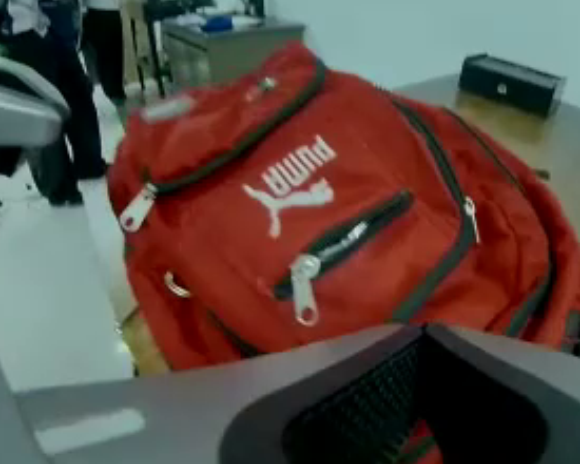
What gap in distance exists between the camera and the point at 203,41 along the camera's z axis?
125.4 centimetres

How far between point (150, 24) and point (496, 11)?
226.3cm

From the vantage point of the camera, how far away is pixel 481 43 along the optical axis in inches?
27.32

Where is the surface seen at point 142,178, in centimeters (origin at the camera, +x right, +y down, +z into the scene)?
(-13.9, -4.5, 31.0)

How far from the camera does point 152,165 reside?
30.5 centimetres

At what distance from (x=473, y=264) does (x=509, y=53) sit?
2.529 feet

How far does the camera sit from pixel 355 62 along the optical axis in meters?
1.191

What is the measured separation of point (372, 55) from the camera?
3.581 feet

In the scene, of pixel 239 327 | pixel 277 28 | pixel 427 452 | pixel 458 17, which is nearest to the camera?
pixel 427 452

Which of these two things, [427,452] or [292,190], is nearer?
[427,452]

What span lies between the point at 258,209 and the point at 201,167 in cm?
7.6

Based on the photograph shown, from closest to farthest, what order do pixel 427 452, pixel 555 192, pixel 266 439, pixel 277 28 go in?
pixel 266 439
pixel 427 452
pixel 555 192
pixel 277 28

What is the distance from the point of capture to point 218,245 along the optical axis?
0.819 feet

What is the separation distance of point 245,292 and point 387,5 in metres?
1.125

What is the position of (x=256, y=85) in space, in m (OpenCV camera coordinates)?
(-0.044, -0.155, 0.341)

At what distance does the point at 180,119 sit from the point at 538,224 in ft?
1.183

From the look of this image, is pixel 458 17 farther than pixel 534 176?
Yes

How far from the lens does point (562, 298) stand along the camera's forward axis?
173 mm

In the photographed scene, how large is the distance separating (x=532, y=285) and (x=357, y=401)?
8.34 inches

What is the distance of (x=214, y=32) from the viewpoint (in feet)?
4.148

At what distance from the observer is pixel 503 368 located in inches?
2.55

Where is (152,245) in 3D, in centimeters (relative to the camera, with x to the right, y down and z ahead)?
(-12.1, 1.4, 29.9)

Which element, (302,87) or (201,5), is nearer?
(302,87)
